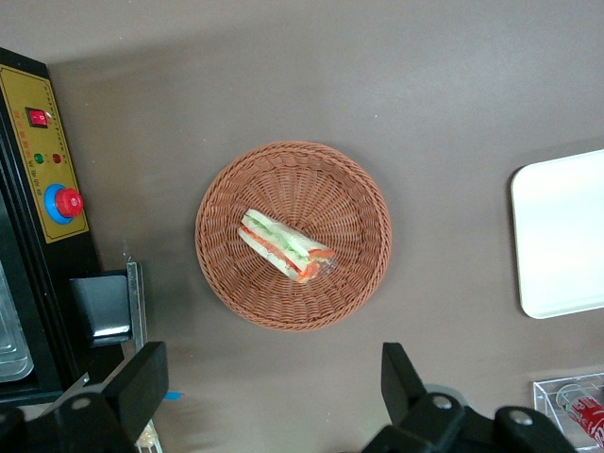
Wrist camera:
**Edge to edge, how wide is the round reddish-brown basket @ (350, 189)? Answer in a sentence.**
From the image, the width of the round reddish-brown basket @ (350, 189) is estimated at 293 mm.

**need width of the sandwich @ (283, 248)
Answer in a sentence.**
The estimated width of the sandwich @ (283, 248) is 57 mm.

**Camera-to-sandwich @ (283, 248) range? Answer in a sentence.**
The camera is separated from the sandwich @ (283, 248) by 499 mm.

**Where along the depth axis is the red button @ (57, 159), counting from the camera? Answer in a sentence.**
The z-distance from the camera to the red button @ (57, 159) is 528 mm.

